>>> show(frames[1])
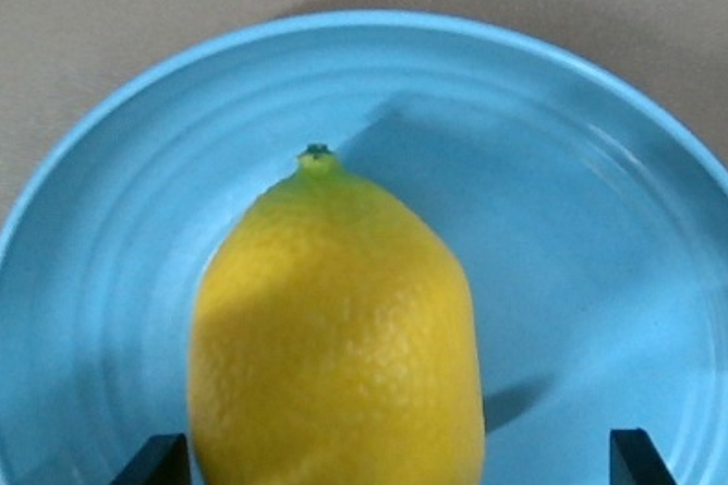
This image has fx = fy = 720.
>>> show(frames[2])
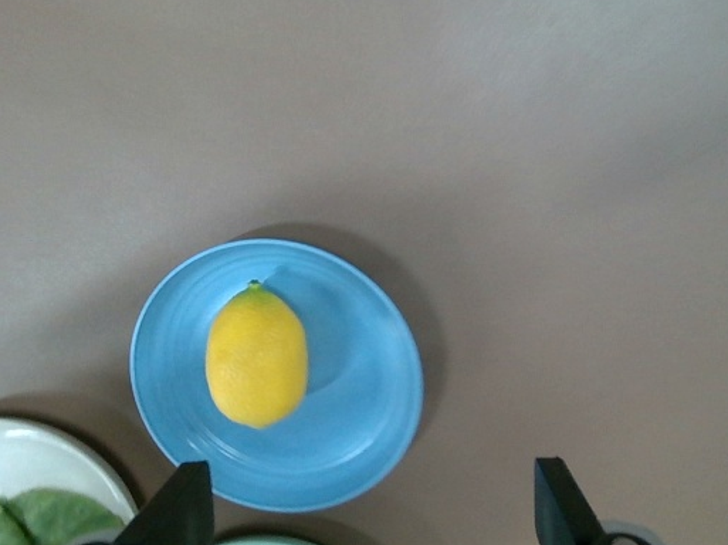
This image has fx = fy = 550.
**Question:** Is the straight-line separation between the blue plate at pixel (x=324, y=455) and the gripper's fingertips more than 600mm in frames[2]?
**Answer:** no

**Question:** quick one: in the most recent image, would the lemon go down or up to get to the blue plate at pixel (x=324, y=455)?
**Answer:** down

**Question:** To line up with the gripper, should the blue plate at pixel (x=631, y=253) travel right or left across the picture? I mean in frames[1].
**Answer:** left

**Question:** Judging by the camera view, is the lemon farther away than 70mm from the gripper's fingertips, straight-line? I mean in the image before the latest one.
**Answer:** no

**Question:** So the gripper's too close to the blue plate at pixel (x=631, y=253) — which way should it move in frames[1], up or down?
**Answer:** down

